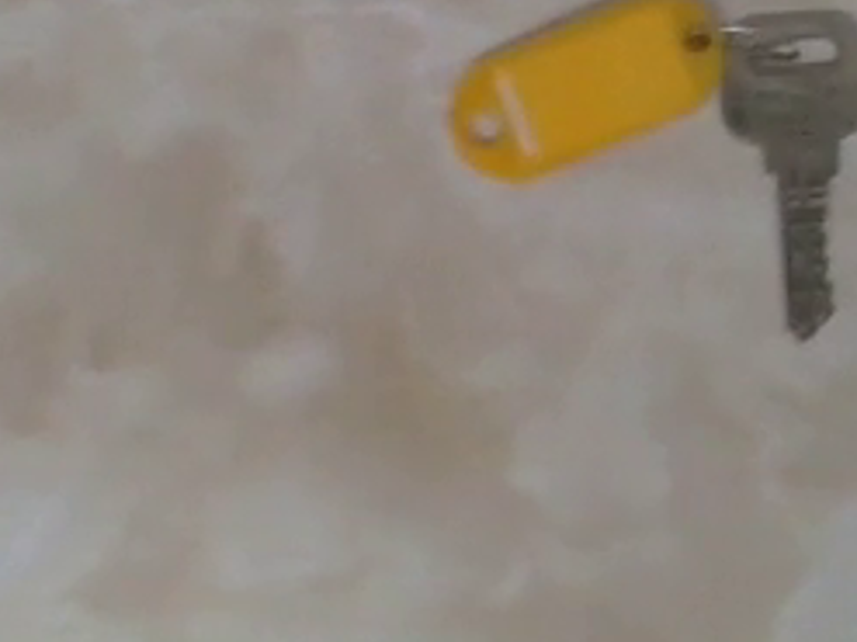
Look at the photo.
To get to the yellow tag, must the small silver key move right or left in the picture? Left
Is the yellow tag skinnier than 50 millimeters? Yes
